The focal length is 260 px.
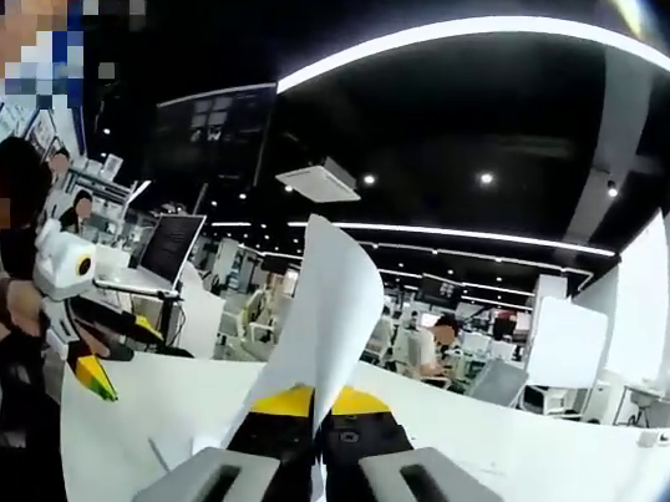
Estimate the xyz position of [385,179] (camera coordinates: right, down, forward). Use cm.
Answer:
(74.1, -104.2, 371.0)

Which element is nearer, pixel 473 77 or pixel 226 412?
pixel 226 412

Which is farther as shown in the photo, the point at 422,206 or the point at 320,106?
the point at 422,206

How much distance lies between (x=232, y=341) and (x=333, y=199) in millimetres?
2532

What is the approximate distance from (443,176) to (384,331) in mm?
2345

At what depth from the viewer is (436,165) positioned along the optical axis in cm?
299.6

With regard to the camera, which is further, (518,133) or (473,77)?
(518,133)

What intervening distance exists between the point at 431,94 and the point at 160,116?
2175 millimetres

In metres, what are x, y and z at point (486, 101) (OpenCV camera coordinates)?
(1.372, -1.364, 1.797)

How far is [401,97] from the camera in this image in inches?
85.11

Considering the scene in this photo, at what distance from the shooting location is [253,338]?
2417 mm

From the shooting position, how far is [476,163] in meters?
2.686

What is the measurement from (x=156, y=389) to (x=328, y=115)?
9.645 feet

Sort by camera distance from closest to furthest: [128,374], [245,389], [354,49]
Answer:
[128,374] → [245,389] → [354,49]

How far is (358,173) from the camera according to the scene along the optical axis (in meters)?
3.758

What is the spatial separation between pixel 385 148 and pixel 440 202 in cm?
137.9

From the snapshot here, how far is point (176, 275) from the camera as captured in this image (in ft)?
2.171

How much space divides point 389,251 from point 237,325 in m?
4.167

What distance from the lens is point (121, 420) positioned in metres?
0.217

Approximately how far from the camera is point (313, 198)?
415.7cm

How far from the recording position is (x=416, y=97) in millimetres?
2099

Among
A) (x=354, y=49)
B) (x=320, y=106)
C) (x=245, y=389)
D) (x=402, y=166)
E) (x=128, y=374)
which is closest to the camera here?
(x=128, y=374)

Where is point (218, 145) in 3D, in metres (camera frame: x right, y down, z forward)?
(-0.369, -0.350, 0.743)
